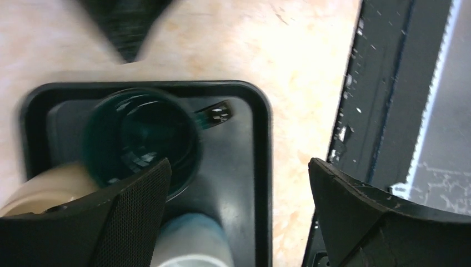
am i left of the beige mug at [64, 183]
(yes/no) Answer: No.
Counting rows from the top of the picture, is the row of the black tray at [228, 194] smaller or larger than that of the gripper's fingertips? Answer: Larger.
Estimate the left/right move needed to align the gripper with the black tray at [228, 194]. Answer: Left by 1.4 cm.
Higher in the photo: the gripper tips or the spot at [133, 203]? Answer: The gripper tips.
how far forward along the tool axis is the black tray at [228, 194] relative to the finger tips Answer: Roughly 4.7 cm.
